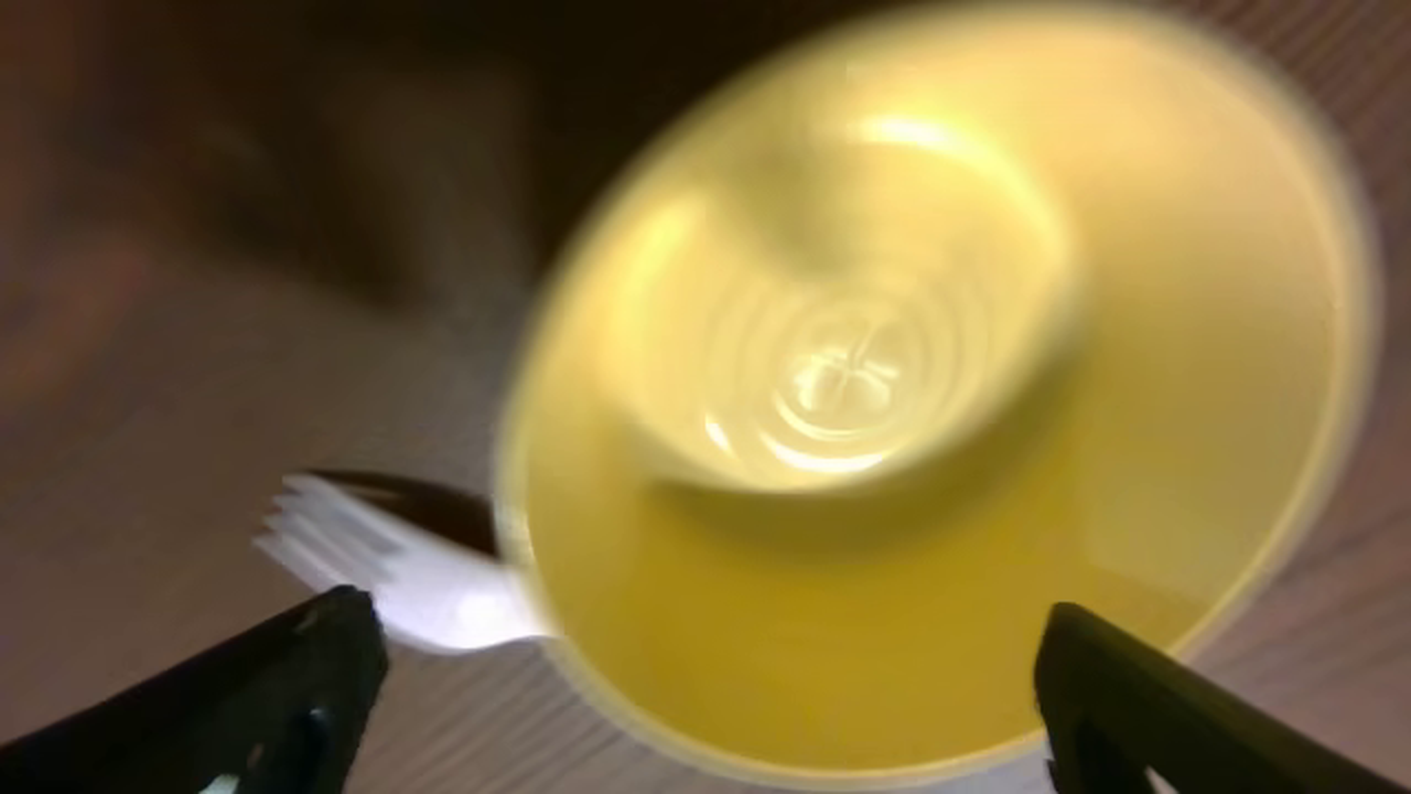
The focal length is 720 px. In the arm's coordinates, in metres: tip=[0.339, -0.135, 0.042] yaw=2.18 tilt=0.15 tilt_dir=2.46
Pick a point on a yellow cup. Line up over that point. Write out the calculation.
Yellow cup: pixel (796, 627)
Spot straight below the gripper: (665, 491)
Gap right in the image ~ 0.024 m
Gap up in the image ~ -0.027 m
Image right, in the arm's axes = (cos(yaw), sin(yaw)) = (cos(2.18), sin(2.18)) = (-0.572, 0.820)
Image up, in the arm's axes = (-sin(yaw), cos(yaw)) = (-0.820, -0.572)
Move = gap right * image right + gap up * image up = 0.024 * (-0.572, 0.820) + (-0.027) * (-0.820, -0.572) = (0.008, 0.035) m
Goal = tip + move = (0.339, -0.135) + (0.008, 0.035) = (0.347, -0.100) m
Length of the move = sqrt(0.008**2 + 0.035**2) = 0.036 m
Lined up already (within 0.02 m)? 0.036 >= 0.02, so no
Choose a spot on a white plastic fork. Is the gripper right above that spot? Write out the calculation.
White plastic fork: pixel (448, 598)
Spot straight below the gripper: (665, 491)
Gap right in the image ~ -0.044 m
Gap up in the image ~ -0.024 m
Image right, in the arm's axes = (cos(yaw), sin(yaw)) = (cos(2.18), sin(2.18)) = (-0.572, 0.820)
Image up, in the arm's axes = (-sin(yaw), cos(yaw)) = (-0.820, -0.572)
Move = gap right * image right + gap up * image up = -0.044 * (-0.572, 0.820) + (-0.024) * (-0.820, -0.572) = (0.045, -0.022) m
Goal = tip + move = (0.339, -0.135) + (0.045, -0.022) = (0.384, -0.157) m
Length of the move = sqrt(0.045**2 + (-0.022)**2) = 0.050 m
Lined up (within 0.02 m)? 0.050 >= 0.02, so no
